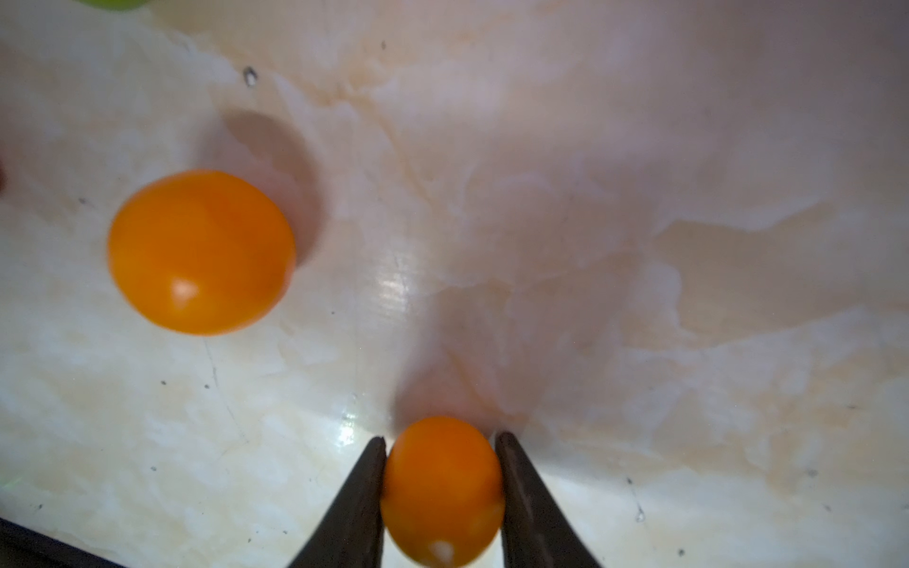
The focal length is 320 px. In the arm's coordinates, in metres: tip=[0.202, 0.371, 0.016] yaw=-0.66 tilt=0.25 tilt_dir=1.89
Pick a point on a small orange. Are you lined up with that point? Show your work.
Small orange: at (443, 498)
Spot straight below the gripper: (440, 453)
Gap right in the image ≈ 0.005 m
Gap up in the image ≈ 0.009 m (measured parallel to the ground, though from here the point appears below the landing spot)
Image right, in the arm's axes = (cos(yaw), sin(yaw)) = (cos(-0.66), sin(-0.66)) = (0.790, -0.613)
Image up, in the arm's axes = (-sin(yaw), cos(yaw)) = (0.613, 0.790)
Move = gap right × image right + gap up × image up = 0.005 × (0.790, -0.613) + 0.009 × (0.613, 0.790) = (0.009, 0.004) m
New position = tip + move = (0.202, 0.371) + (0.009, 0.004) = (0.211, 0.375) m
Length of the move = √(0.009² + 0.004²) = 0.010 m
Lined up (within 0.02 m)? 0.010 < 0.02, so yes
